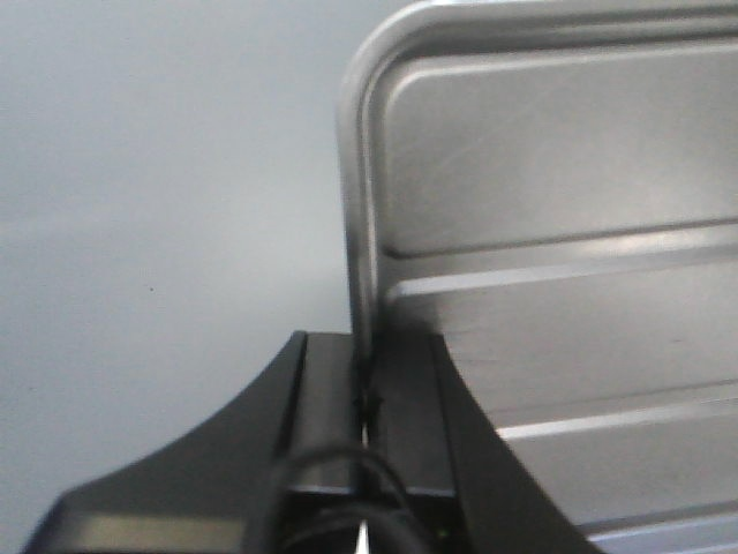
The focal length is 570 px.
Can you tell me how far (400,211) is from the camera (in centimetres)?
10.7

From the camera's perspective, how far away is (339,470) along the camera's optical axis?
75mm

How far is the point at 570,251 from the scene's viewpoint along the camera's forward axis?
0.117 metres

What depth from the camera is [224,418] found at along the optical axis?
80mm

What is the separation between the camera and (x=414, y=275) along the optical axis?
11.2 cm

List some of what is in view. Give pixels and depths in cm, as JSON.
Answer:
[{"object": "tray", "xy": [554, 231], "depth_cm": 11.6}]

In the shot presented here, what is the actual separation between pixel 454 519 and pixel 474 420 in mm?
19

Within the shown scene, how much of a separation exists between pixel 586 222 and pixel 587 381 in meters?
0.033

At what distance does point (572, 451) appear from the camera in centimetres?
12.6

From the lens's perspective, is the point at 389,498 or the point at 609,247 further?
the point at 609,247

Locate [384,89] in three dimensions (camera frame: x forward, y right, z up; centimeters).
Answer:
(9.8, 0.5, 2.8)

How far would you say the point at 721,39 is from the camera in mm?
104

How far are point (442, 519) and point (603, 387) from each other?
0.065 meters

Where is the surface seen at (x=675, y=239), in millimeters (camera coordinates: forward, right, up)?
(118, 66, 2)

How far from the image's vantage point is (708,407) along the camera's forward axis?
127mm

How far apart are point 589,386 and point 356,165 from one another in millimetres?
69
